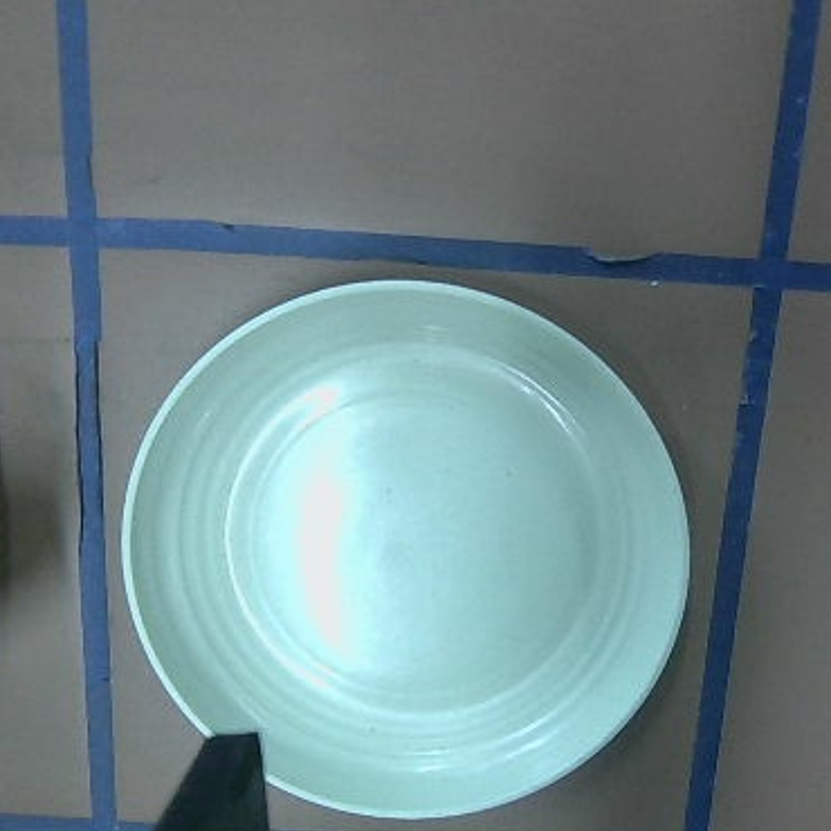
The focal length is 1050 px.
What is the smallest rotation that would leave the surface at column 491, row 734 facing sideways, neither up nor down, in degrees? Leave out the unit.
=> 69
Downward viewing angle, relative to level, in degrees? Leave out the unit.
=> 78
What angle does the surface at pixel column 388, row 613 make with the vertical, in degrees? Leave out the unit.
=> 89
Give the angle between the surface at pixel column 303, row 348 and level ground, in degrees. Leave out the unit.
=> 26
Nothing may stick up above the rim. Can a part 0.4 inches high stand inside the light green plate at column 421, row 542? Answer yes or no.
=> Yes.
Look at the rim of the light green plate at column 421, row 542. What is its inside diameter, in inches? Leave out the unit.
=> 7.4
